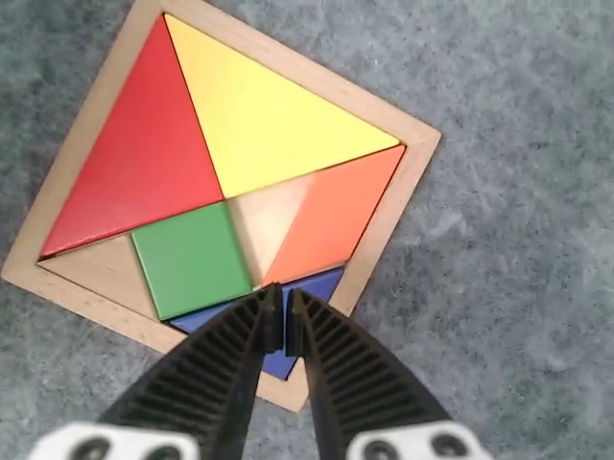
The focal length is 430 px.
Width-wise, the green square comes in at 3.6cm.
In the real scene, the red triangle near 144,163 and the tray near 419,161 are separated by 10.7cm, point to point.
